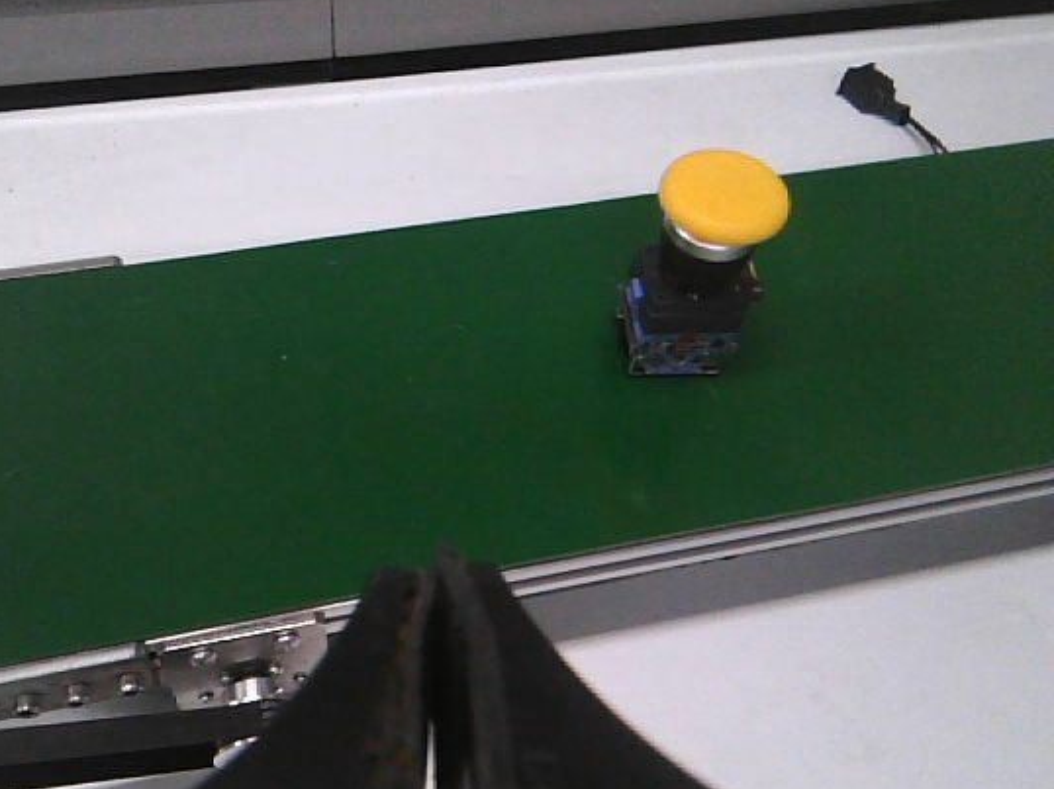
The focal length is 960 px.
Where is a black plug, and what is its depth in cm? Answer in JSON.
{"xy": [868, 89], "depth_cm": 52.2}
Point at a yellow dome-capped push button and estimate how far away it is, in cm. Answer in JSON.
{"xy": [721, 196], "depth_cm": 28.3}
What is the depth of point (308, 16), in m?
0.506
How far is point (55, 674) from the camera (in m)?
0.271
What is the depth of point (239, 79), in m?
0.528
